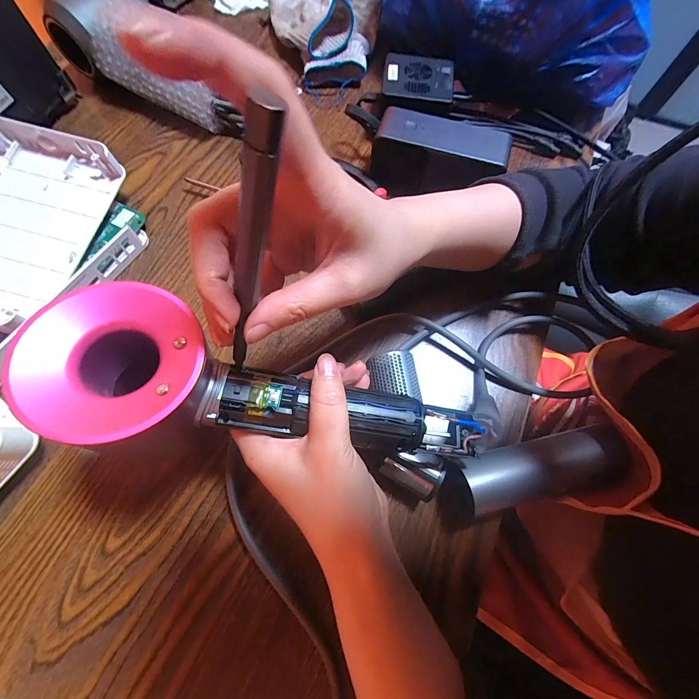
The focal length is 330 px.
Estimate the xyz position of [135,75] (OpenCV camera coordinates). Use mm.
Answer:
(-233, -299, 358)

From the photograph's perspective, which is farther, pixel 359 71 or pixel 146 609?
pixel 359 71

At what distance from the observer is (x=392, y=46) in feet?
1.442

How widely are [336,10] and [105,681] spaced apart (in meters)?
0.649

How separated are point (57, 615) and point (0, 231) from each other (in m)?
0.308

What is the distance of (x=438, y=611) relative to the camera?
0.696ft

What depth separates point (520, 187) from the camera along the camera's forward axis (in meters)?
0.230

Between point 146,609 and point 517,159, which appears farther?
point 517,159

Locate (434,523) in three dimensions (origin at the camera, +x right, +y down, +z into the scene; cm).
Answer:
(6.2, 12.7, 24.0)

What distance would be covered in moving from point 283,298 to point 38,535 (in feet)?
0.831

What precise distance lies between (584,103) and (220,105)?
15.83 inches

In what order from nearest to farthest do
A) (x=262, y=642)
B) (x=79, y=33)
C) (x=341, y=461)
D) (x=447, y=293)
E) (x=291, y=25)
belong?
(x=341, y=461)
(x=262, y=642)
(x=447, y=293)
(x=79, y=33)
(x=291, y=25)

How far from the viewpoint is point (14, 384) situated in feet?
0.439

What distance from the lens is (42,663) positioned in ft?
0.662

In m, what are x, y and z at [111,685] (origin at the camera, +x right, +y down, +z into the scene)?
(-0.145, 0.204, 0.200)

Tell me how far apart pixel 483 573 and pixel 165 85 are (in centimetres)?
53.6

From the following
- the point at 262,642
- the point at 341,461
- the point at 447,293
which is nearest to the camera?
the point at 341,461

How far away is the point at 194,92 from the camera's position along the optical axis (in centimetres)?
34.5

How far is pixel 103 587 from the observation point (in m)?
0.218

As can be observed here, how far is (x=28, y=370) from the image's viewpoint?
0.138 meters

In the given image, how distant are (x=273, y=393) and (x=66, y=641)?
0.211 m

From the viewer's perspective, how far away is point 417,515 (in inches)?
9.55

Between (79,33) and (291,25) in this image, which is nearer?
(79,33)
